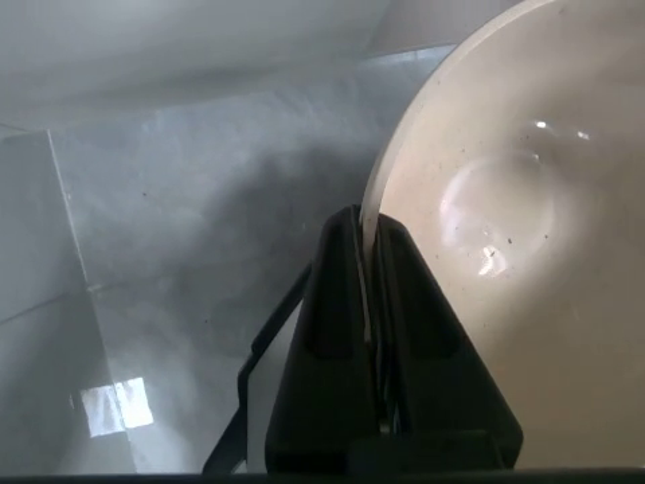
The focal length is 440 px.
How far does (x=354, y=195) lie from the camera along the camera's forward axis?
699mm

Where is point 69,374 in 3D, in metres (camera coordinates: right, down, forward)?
(-0.350, 0.183, 0.604)

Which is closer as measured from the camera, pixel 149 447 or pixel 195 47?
pixel 195 47

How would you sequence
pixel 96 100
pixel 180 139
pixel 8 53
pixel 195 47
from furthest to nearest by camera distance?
pixel 180 139
pixel 96 100
pixel 195 47
pixel 8 53

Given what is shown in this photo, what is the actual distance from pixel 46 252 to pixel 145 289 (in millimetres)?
150

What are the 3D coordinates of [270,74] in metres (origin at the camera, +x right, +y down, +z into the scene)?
(-0.063, -0.203, 0.533)

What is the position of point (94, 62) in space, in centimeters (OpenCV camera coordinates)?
(-19.7, -15.5, 38.1)

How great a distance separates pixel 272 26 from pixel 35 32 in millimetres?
179

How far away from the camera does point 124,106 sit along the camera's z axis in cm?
53.1

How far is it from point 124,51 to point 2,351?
0.360 metres

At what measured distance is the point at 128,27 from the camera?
0.330 metres

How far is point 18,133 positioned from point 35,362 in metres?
0.283

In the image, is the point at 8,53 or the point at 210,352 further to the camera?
the point at 210,352

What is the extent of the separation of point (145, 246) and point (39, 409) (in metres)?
0.261

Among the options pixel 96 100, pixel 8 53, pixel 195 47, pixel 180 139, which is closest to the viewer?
pixel 8 53

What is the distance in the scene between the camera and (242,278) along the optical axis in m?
0.704

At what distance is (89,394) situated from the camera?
64.3cm

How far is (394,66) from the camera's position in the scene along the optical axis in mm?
679

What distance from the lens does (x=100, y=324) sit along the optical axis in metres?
0.702

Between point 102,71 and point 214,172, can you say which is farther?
point 214,172

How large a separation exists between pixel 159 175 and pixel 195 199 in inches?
2.56

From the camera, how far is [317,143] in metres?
0.686

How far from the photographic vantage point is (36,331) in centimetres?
55.4
